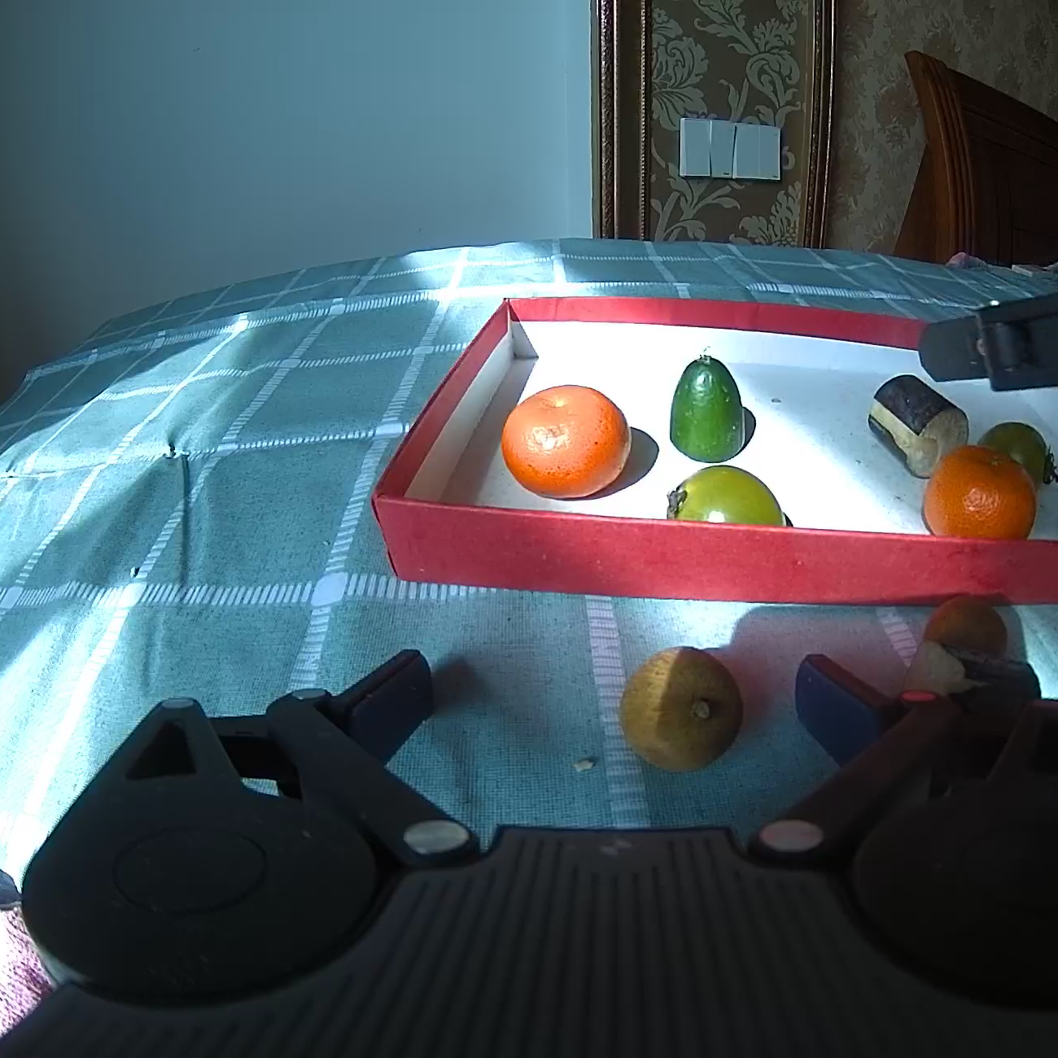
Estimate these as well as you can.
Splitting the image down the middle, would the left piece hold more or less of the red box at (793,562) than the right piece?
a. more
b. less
b
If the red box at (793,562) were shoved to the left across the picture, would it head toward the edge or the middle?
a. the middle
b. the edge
a
